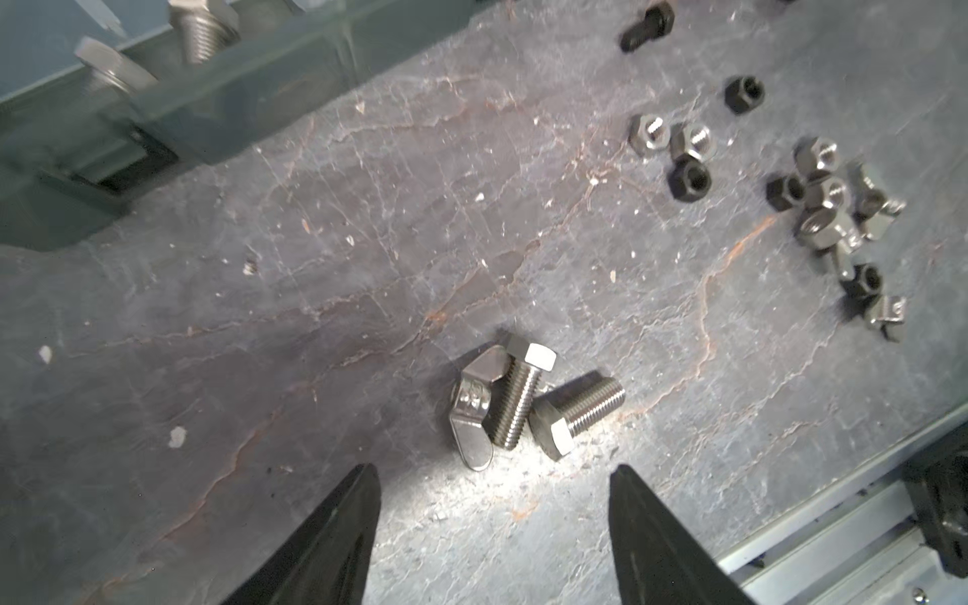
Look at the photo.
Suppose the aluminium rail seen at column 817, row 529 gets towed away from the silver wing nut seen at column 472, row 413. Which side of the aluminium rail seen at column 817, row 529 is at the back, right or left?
left
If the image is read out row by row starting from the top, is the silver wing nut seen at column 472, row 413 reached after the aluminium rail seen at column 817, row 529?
no
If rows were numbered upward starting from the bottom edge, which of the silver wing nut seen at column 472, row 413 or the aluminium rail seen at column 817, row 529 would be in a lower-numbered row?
the aluminium rail
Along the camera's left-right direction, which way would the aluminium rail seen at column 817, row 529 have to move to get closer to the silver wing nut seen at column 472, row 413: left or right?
left
